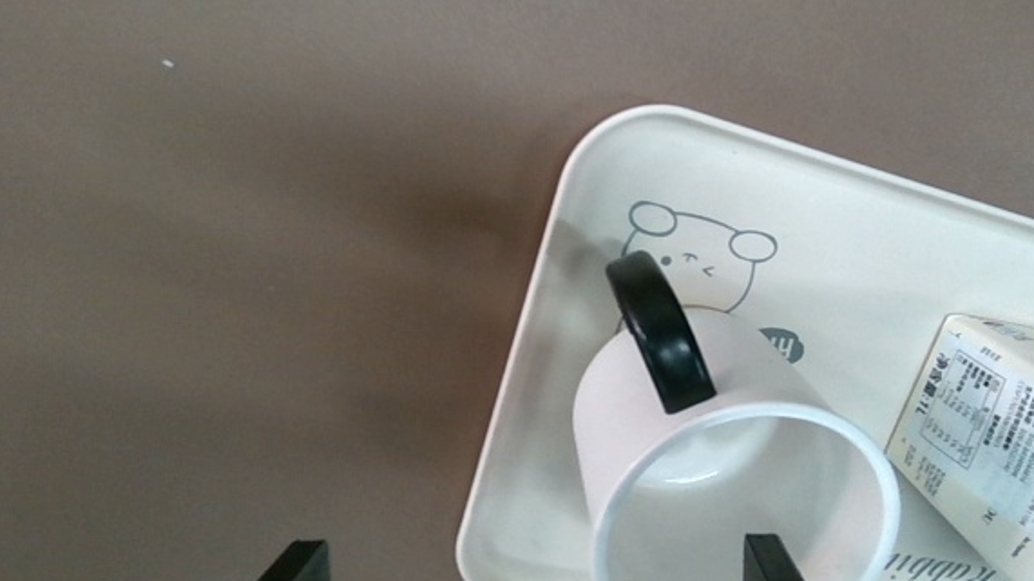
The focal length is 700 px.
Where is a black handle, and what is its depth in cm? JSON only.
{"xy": [649, 306], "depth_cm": 19.8}
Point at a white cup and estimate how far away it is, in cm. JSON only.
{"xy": [746, 453], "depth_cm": 29.6}
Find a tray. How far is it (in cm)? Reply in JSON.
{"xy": [846, 257], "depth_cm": 27.5}
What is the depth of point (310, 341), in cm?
25.8
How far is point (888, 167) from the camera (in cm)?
26.7
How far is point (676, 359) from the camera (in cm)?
19.6
